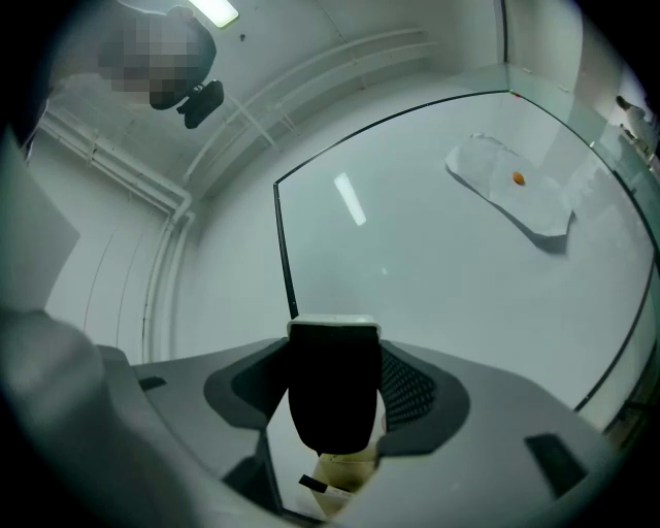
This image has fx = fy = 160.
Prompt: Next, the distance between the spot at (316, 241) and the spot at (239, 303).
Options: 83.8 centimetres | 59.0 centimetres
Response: 83.8 centimetres

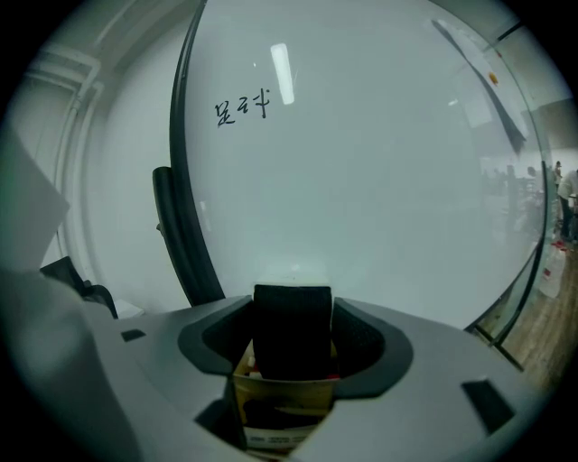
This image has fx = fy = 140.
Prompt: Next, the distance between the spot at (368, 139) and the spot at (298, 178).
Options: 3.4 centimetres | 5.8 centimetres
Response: 5.8 centimetres

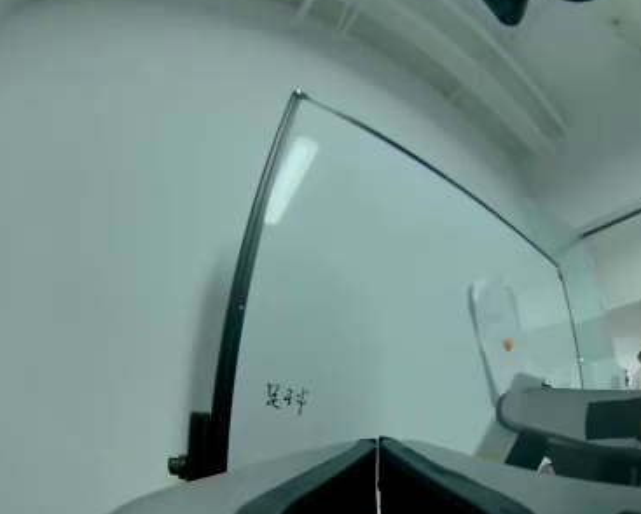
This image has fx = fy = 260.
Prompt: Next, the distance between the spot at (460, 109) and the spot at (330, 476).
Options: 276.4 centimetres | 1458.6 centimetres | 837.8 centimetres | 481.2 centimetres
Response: 276.4 centimetres

